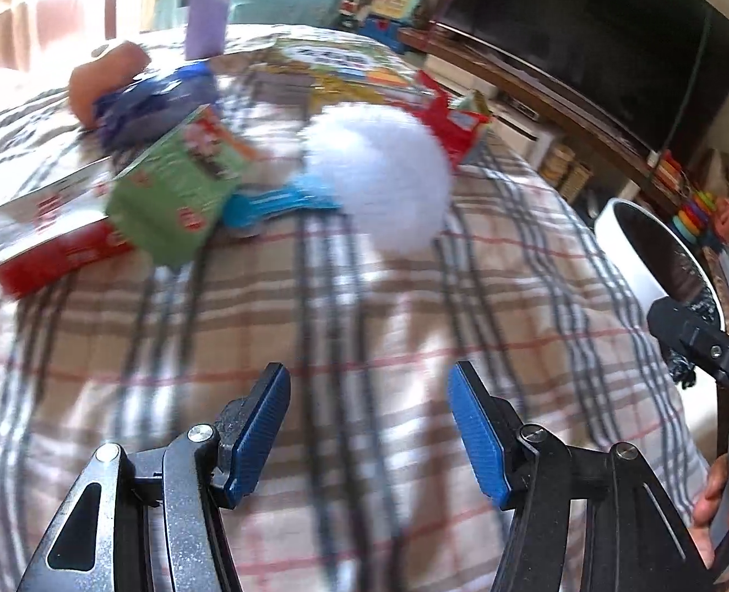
Estimate depth: the surface at <427, 335>. [mm] Leave out the unit. 160
Is the distance from the camera to the surface at <565, 314> smaller than the distance from the camera to the surface at <228, 9>? (yes/no) Yes
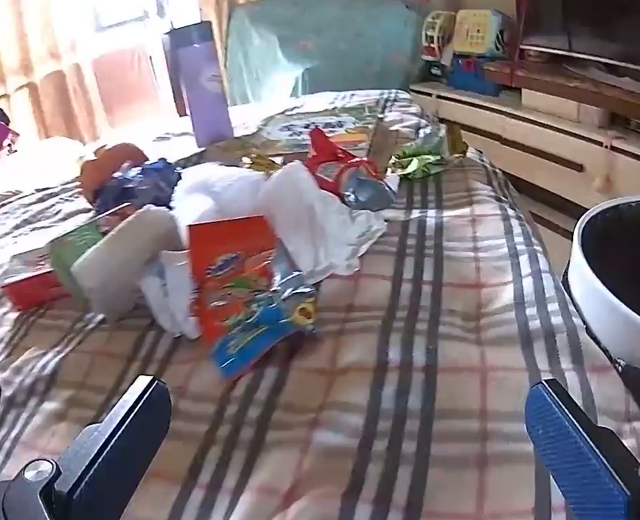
Estimate depth: the surface at <166, 147>. [mm] Leave out the unit. 645
Is the distance from the camera to the surface at <58, 123> smaller than the distance from the camera to the surface at <206, 211>? (yes/no) No
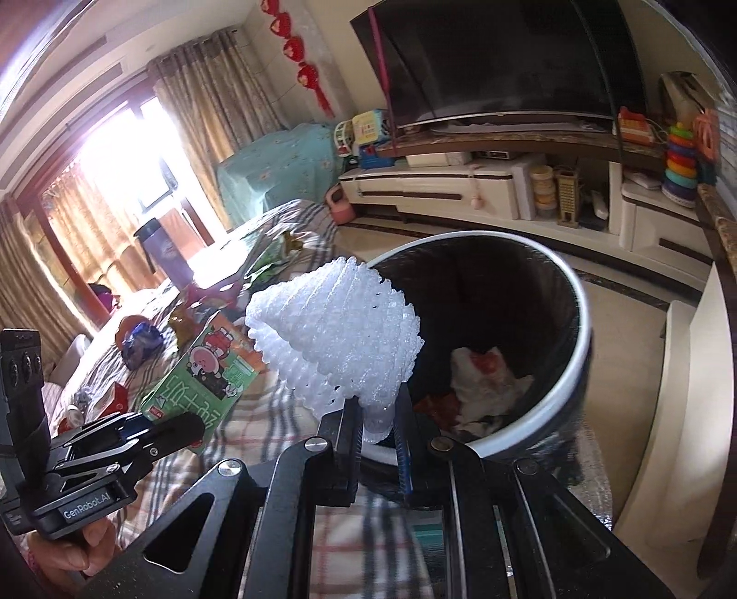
Estimate depth: the surface at <319, 209>. [mm] Leave out the unit. 708
Is the distance from the camera to the surface at <411, 85> smaller than the distance from the camera to the surface at <293, 239>? (yes/no) No
